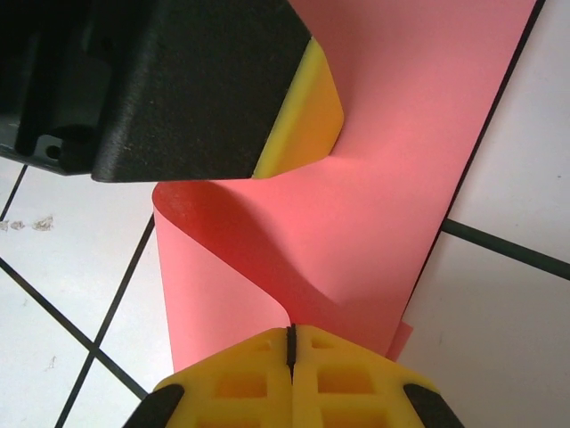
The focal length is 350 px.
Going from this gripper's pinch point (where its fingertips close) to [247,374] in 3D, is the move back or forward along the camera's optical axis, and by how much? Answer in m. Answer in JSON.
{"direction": "back", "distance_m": 0.022}

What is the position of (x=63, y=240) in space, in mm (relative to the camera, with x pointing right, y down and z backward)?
(-105, 11, -165)

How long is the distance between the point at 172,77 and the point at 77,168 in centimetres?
3.1

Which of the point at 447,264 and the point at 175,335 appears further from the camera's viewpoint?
the point at 175,335

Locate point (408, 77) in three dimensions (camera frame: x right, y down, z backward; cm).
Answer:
(4.0, -4.5, -11.2)

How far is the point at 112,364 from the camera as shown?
140mm

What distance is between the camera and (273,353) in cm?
7.5

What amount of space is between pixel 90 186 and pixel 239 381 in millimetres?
132

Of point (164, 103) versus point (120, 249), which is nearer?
point (164, 103)

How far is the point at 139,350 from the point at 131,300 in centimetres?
2.0

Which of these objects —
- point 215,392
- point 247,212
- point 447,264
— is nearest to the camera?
point 215,392

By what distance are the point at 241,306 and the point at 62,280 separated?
0.316 ft

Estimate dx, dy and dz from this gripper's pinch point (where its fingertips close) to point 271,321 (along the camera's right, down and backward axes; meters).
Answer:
(-0.006, -0.001, -0.022)

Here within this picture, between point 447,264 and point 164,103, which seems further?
point 447,264

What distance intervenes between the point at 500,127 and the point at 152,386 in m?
0.14

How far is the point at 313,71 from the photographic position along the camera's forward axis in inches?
3.23

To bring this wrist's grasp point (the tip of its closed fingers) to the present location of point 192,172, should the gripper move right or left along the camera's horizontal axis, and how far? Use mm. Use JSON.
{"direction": "left", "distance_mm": 23}

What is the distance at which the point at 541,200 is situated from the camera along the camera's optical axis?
0.303ft

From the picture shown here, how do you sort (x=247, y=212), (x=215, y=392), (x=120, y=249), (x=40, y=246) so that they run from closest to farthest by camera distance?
(x=215, y=392), (x=247, y=212), (x=120, y=249), (x=40, y=246)

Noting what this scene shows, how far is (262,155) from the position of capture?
0.285 feet

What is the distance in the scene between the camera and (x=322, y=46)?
0.13 metres

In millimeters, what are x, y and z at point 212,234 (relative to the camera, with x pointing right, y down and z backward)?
(-27, 6, -130)

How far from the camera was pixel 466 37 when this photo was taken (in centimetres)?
10.7

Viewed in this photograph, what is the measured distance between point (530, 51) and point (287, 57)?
2.91 inches

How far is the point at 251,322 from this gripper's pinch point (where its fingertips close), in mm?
28

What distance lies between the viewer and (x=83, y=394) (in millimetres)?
143

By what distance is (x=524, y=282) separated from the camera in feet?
0.30
